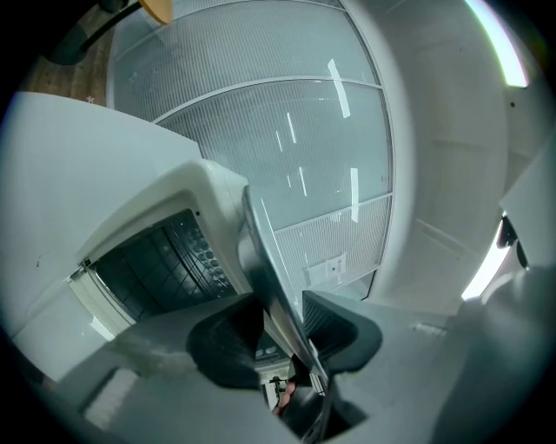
<question>Estimate the camera's range to the point at <273, 173>. (Unit: cm)</question>
<answer>85.4 cm</answer>
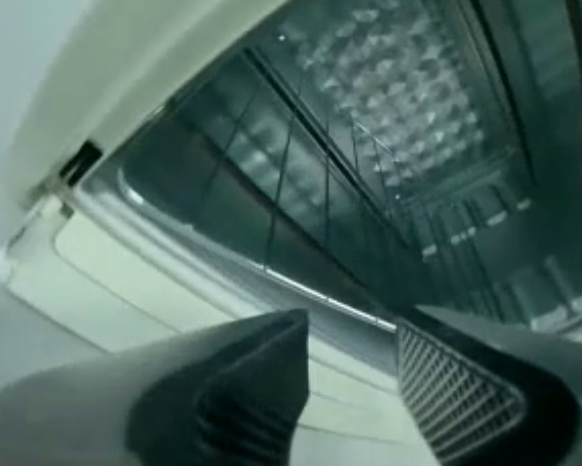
<question>Estimate the camera's range to the point at <523, 242>. (Unit: cm)</question>
<answer>28.9 cm</answer>
